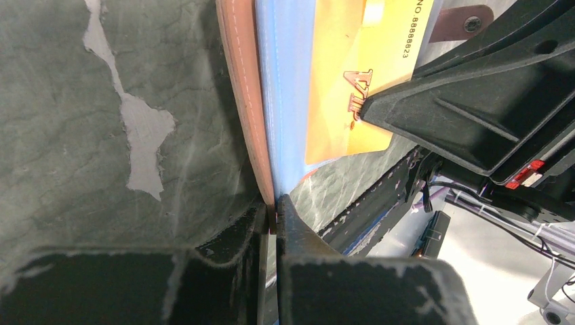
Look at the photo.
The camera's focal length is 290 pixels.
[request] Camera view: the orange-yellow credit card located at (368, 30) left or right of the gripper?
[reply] Right.
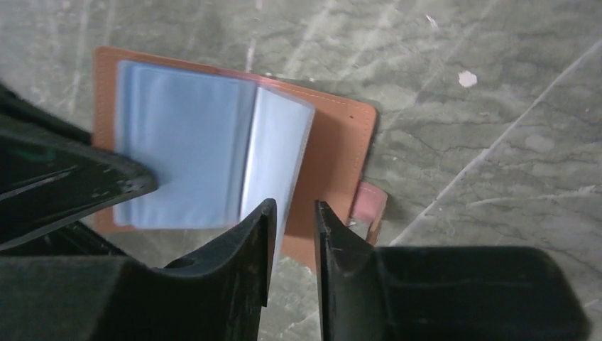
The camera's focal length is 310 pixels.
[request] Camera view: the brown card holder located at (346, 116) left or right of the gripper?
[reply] Right.
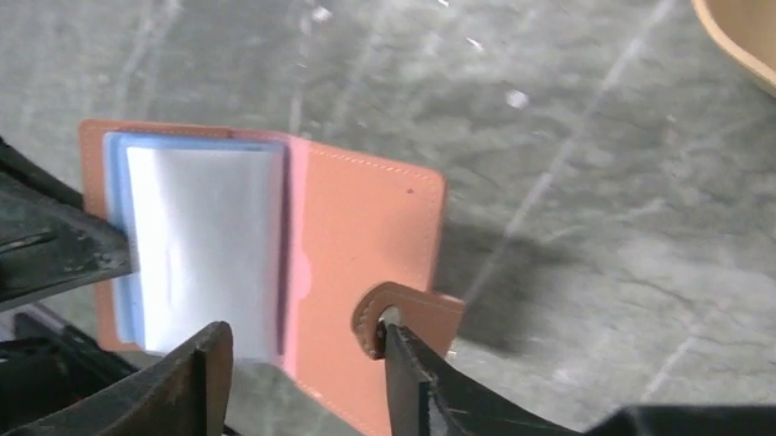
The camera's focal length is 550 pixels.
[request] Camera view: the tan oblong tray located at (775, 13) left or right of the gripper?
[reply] Right.
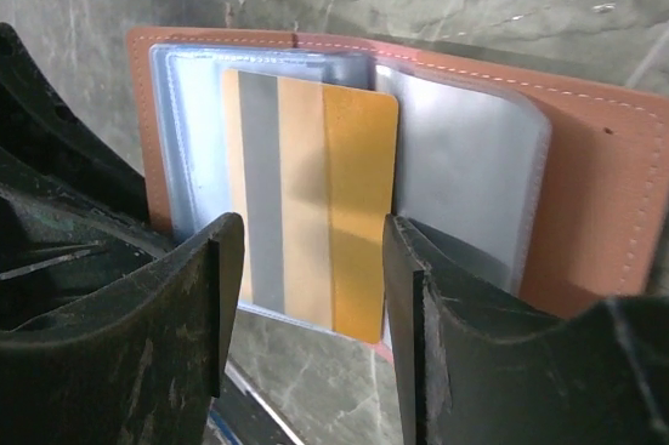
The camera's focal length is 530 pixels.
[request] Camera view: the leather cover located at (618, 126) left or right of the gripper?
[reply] Right.
